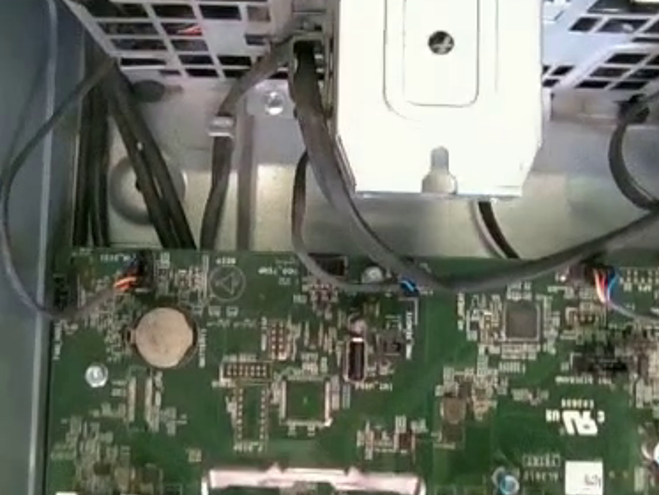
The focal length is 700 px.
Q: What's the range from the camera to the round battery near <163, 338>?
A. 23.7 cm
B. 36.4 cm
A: A
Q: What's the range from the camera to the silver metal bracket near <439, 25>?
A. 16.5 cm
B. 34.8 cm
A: A
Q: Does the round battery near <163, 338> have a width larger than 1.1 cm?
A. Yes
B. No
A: A
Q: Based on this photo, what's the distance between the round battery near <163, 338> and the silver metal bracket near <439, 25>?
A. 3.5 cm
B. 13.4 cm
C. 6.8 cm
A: B
